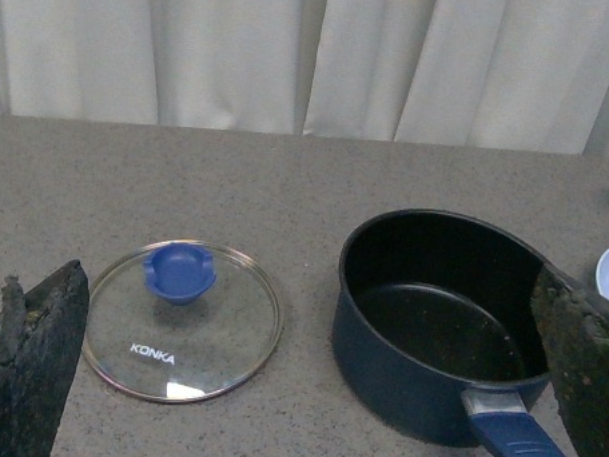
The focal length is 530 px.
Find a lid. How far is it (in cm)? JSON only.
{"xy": [184, 314], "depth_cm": 44.7}
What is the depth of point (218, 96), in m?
0.699
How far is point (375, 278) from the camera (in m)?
0.470
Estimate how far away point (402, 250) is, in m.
0.460
